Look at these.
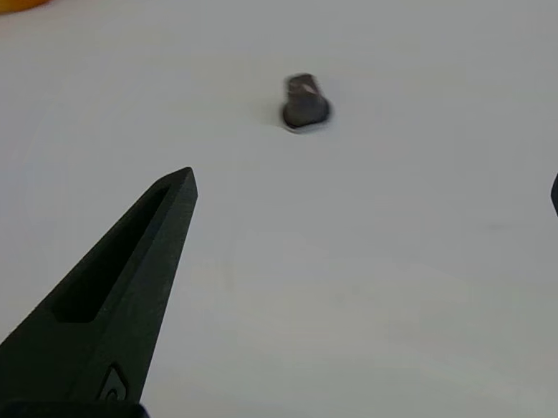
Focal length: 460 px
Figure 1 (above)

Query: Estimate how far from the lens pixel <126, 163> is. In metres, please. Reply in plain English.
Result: 0.306 meters, roughly.
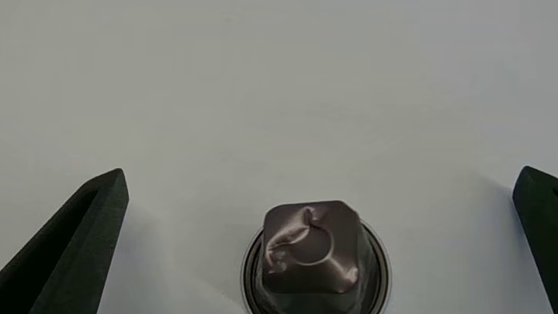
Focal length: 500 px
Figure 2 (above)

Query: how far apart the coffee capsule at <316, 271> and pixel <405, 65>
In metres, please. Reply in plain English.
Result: Best guess: 0.084 meters.
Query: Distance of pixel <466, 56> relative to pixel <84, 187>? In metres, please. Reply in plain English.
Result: It's about 0.116 meters.
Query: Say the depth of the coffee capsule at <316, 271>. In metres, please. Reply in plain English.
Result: Close to 0.095 meters.
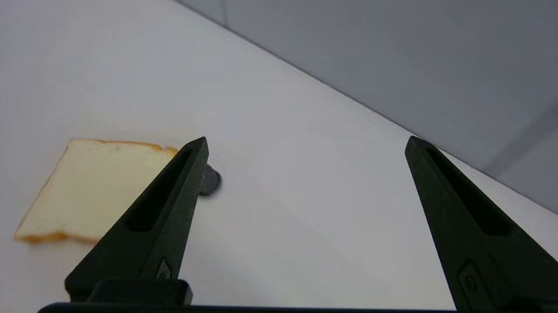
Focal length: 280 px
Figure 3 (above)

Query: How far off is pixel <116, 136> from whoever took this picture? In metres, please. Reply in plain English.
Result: It's roughly 0.335 meters from the lens.
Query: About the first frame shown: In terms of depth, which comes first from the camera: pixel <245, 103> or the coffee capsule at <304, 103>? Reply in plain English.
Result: The coffee capsule at <304, 103> is the nearer one.
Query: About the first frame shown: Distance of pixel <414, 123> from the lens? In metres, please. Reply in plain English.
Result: It's 0.292 meters away.
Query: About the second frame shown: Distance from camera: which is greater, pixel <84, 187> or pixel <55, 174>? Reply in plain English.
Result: pixel <55, 174>
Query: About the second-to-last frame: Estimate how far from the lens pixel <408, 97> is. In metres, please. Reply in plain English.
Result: Approximately 0.149 meters.
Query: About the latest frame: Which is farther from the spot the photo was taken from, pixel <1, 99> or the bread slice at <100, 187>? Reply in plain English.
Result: Pixel <1, 99> is further away.
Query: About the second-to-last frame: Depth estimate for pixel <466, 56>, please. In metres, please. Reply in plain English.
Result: 0.156 meters.
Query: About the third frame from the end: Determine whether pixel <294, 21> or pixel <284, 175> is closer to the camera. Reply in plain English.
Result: Going with pixel <284, 175>.
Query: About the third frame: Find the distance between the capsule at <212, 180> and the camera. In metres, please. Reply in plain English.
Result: Its depth is about 0.295 meters.
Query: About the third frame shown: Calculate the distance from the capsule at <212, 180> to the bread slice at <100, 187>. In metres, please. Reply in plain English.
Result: I get 0.105 meters.
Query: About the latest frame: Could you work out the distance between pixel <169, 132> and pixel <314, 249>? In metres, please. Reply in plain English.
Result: Just about 0.218 meters.
